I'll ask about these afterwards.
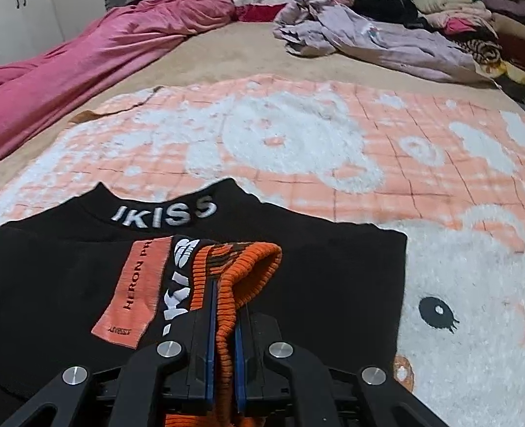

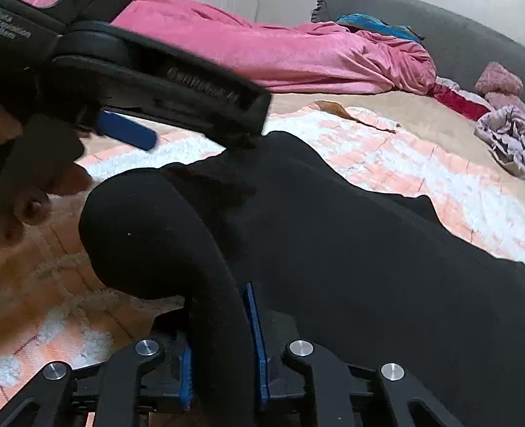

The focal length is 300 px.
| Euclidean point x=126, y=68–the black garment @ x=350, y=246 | 14.6 centimeters |
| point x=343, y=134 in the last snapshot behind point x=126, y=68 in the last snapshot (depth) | 33.6 centimeters |
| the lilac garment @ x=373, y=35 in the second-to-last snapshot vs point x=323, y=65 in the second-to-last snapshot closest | point x=323, y=65 in the second-to-last snapshot |
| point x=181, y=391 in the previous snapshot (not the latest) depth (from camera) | 6.2 centimeters |
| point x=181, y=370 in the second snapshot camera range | 7.2 centimeters |
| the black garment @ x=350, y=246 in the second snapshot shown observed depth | 17.1 centimeters |
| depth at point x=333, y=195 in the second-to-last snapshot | 27.5 centimeters |
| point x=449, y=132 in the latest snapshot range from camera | 70.3 centimeters |
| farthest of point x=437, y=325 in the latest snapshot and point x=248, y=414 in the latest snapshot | point x=437, y=325 in the latest snapshot |
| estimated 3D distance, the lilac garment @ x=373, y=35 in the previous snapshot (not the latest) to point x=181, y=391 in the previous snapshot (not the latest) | 92.1 centimeters |
